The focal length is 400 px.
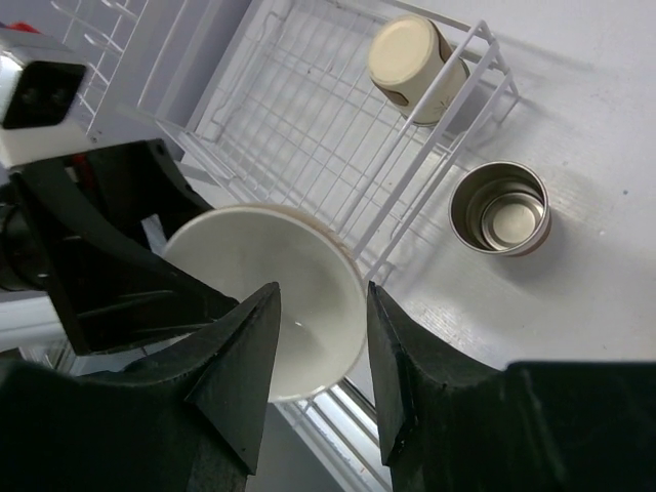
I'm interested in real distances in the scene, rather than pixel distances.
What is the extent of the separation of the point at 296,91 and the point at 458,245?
33.0cm

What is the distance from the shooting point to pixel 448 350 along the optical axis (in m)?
0.087

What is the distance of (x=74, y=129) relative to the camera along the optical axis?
0.233 metres

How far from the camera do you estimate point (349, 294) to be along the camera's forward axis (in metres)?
0.204

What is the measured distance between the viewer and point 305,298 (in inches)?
8.75

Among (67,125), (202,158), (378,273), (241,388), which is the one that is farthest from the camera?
(202,158)

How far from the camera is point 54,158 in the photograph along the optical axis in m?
0.194

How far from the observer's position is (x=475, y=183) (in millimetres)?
360

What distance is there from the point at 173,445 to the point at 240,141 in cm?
62.5

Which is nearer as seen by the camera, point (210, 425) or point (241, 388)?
point (210, 425)

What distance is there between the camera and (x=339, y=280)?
8.05 inches

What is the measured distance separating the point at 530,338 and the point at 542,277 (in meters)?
0.059

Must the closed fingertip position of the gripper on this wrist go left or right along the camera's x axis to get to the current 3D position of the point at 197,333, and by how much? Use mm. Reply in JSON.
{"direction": "left", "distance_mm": 28}

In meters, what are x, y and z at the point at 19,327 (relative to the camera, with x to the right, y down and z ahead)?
(-0.349, 0.092, 0.439)

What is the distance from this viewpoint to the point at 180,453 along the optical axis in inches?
2.44

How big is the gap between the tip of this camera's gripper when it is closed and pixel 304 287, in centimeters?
7.1

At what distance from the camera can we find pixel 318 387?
0.220m

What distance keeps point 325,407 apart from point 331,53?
46.8 cm

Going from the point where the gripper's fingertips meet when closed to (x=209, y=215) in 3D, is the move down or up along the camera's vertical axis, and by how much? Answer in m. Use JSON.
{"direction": "up", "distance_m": 0.032}

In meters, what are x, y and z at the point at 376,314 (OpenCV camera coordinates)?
(0.012, 0.020, 0.115)

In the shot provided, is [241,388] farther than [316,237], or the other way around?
[316,237]

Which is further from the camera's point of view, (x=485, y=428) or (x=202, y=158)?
(x=202, y=158)

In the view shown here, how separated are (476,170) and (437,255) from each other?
123mm

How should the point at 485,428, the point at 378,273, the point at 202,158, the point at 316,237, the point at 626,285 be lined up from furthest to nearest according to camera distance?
the point at 202,158 → the point at 378,273 → the point at 626,285 → the point at 316,237 → the point at 485,428

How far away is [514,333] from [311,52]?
459 mm

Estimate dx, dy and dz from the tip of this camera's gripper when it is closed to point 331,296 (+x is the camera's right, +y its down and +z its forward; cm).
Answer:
(0.3, 0.9, 6.3)

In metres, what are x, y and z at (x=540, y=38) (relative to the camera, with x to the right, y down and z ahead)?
(0.208, -0.209, 0.405)
